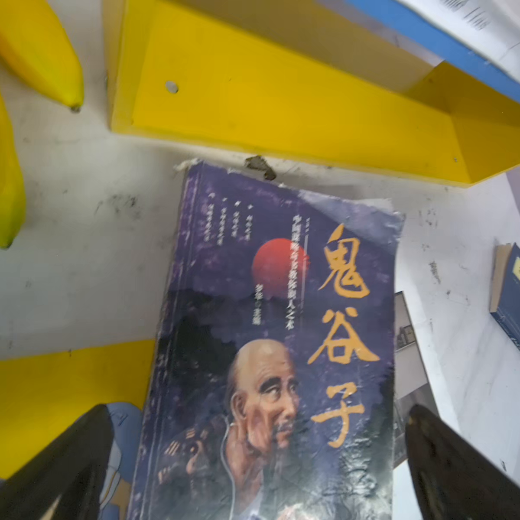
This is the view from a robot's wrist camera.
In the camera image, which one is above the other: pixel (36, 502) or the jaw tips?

The jaw tips appear above pixel (36, 502) in the camera image.

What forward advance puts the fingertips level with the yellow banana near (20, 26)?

Roughly 10.7 centimetres.

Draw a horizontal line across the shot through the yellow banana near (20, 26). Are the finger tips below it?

Yes.

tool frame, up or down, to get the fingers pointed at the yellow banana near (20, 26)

The gripper should go up.

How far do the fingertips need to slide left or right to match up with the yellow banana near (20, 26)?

Roughly 11.5 centimetres to the left.

